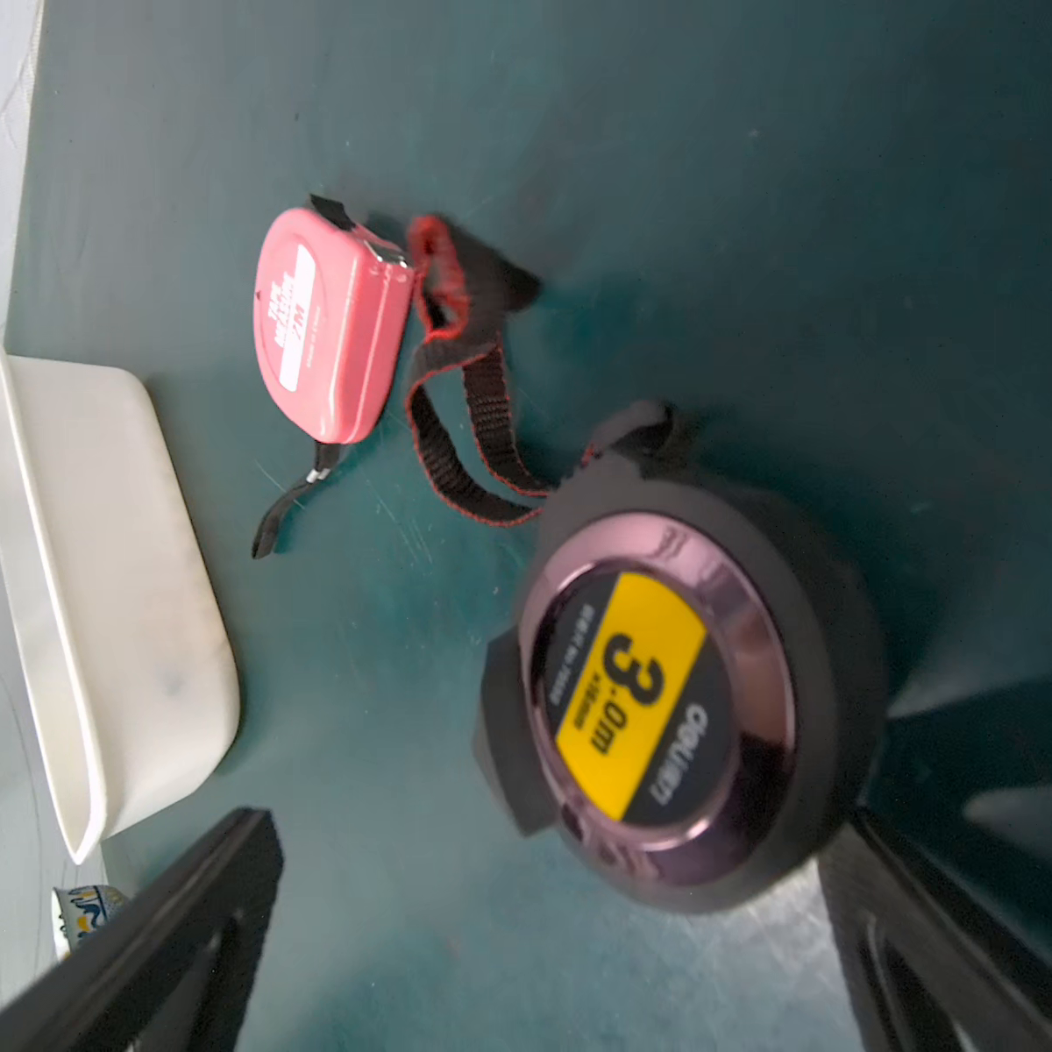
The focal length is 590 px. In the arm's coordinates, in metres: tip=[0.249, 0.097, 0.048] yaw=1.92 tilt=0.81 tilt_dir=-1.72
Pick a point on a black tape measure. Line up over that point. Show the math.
Black tape measure: pixel (678, 728)
Where the gripper would land: (574, 845)
Offset right in the image ≈ 0.017 m
Offset up in the image ≈ 0.025 m
Image right, in the arm's axes = (cos(yaw), sin(yaw)) = (cos(1.92), sin(1.92)) = (-0.342, 0.940)
Image up, in the arm's axes = (-sin(yaw), cos(yaw)) = (-0.940, -0.342)
Move = offset right × image right + offset up × image up = 0.017 × (-0.342, 0.940) + 0.025 × (-0.940, -0.342) = (-0.029, 0.007) m
New position = tip + move = (0.249, 0.097) + (-0.029, 0.007) = (0.220, 0.104) m
Distance to move = √((-0.029)² + 0.007²) = 0.030 m
Lined up before moving (within 0.02 m)? 0.030 ≥ 0.02, so no
